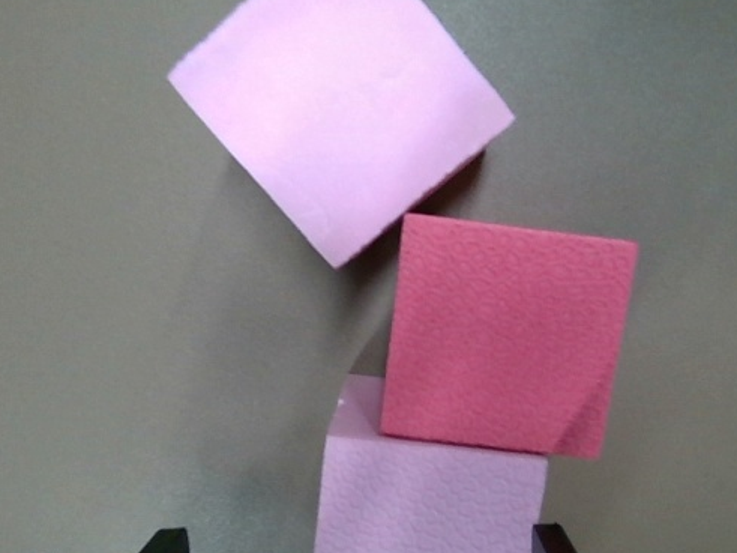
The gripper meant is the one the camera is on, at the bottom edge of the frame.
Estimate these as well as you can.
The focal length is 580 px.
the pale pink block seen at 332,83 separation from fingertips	12.0 centimeters
